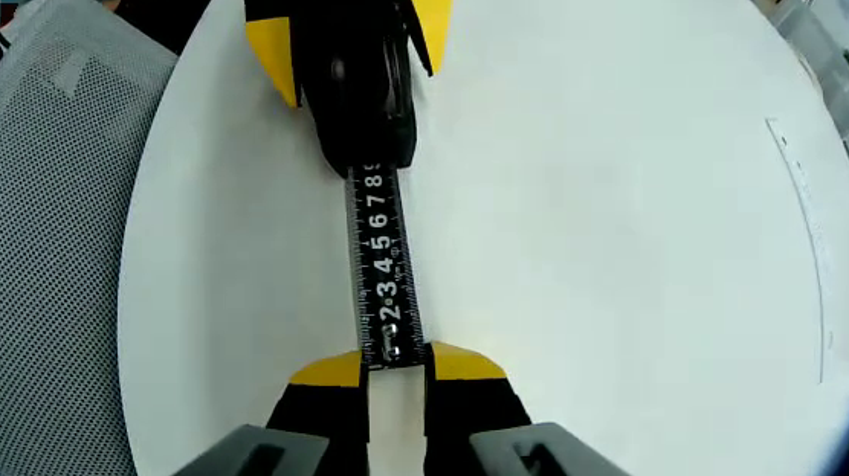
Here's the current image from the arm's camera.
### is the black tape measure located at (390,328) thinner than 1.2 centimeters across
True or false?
false

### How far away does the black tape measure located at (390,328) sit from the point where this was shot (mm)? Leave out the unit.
116

